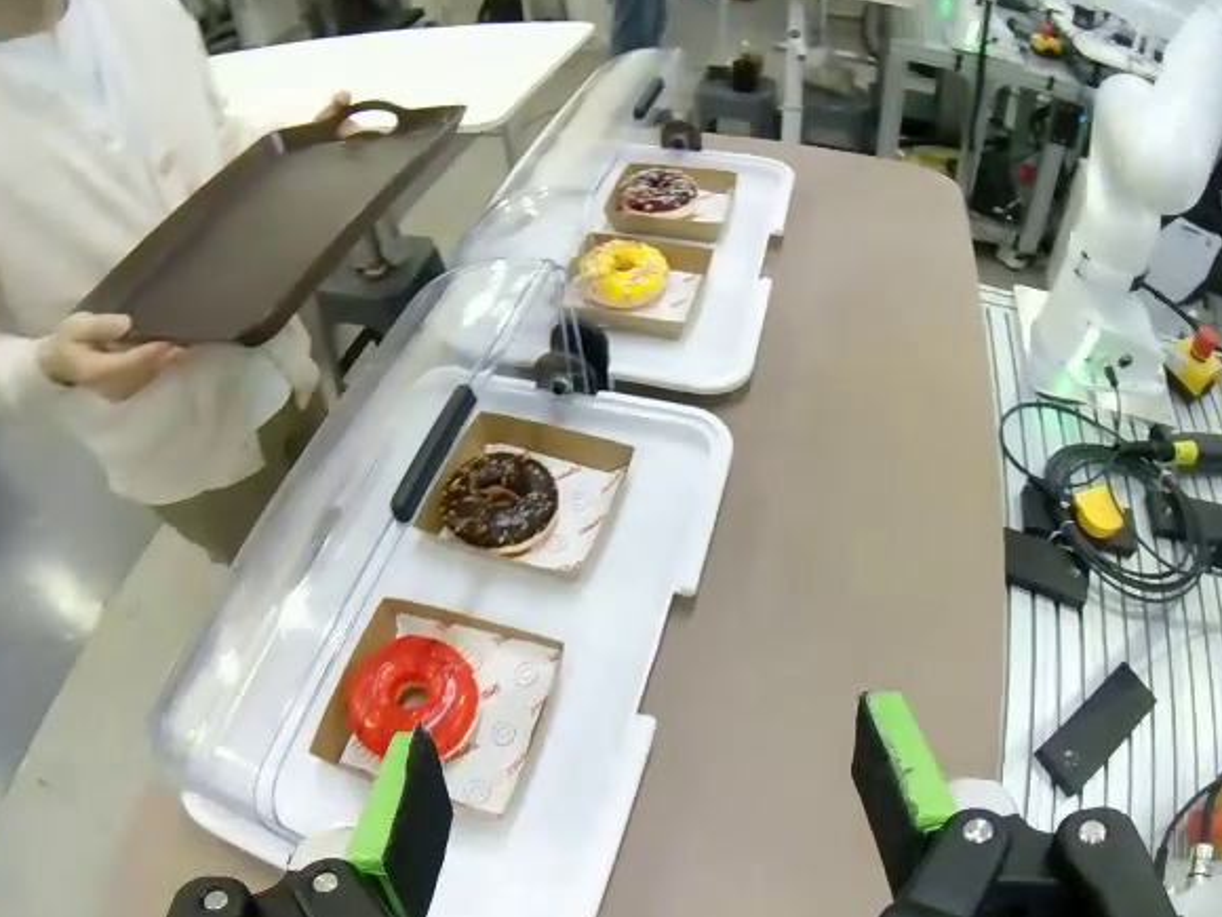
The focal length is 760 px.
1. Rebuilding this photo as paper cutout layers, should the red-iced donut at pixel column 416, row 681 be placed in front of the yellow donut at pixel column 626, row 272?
yes
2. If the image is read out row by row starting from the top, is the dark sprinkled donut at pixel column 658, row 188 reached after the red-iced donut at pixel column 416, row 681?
no
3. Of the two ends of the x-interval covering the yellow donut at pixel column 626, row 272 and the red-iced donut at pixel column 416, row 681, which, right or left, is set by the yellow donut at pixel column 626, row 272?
right
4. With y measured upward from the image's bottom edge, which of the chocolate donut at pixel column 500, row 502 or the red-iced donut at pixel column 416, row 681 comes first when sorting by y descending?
the chocolate donut
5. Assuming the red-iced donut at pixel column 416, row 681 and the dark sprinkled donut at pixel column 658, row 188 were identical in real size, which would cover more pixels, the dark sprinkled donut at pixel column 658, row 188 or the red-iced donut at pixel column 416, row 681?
the red-iced donut
